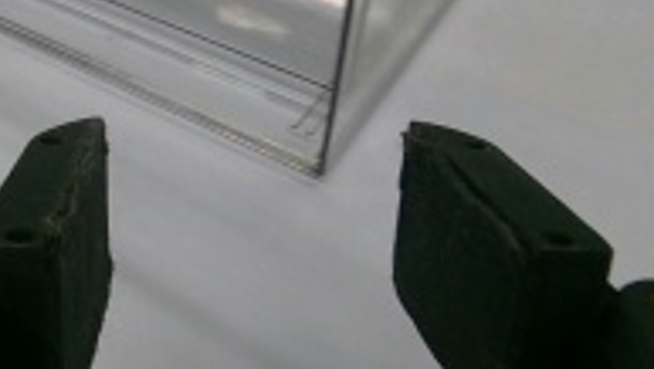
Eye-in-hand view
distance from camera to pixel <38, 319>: 7.1 centimetres
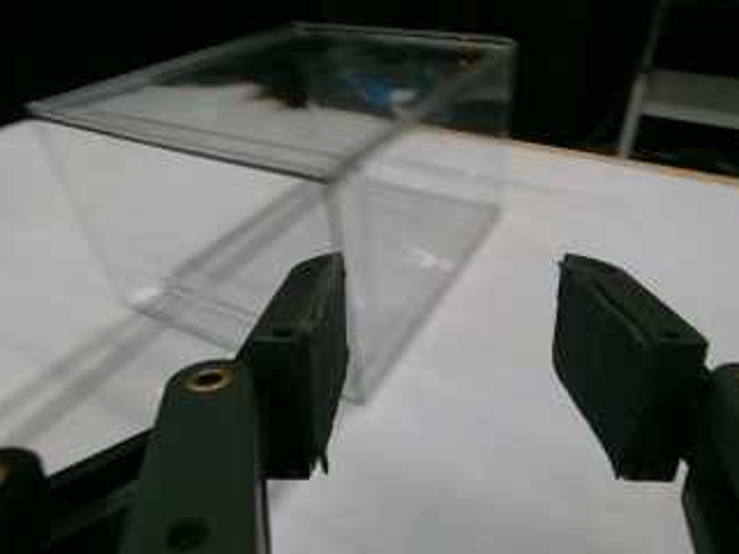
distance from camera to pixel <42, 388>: 25.2 centimetres
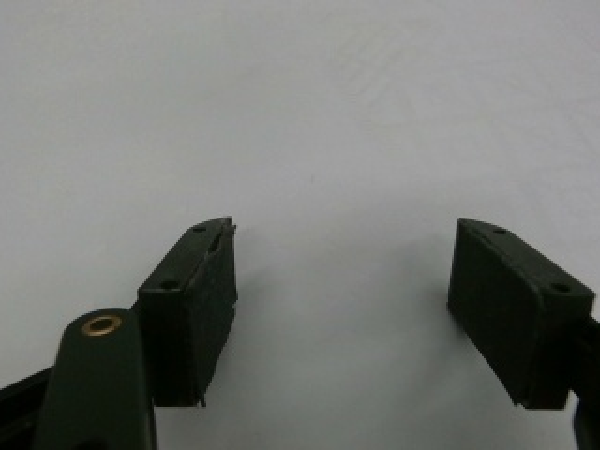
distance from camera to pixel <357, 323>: 11.1 centimetres
